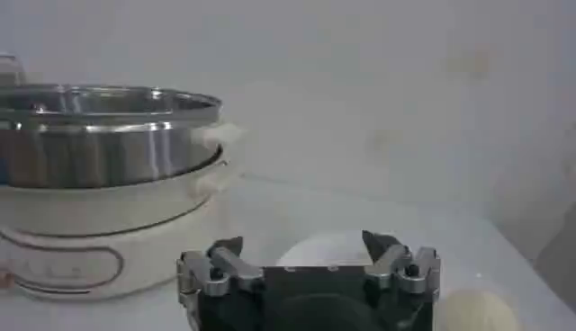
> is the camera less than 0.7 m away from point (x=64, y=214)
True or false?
True
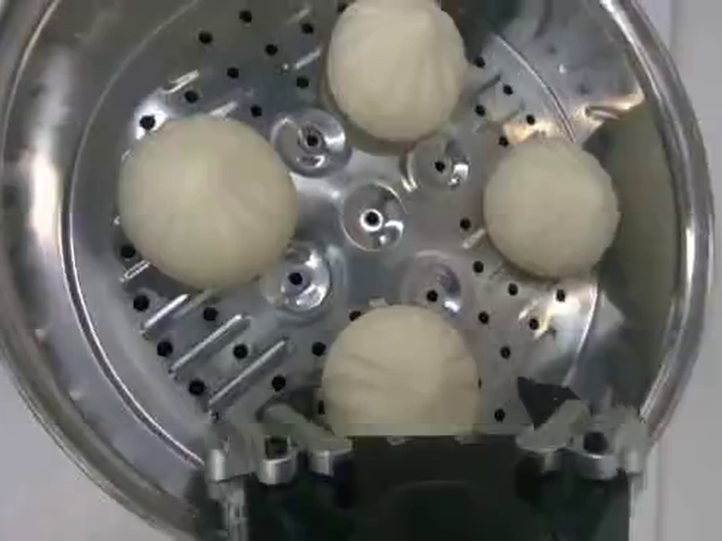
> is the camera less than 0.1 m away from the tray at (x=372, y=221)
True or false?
False
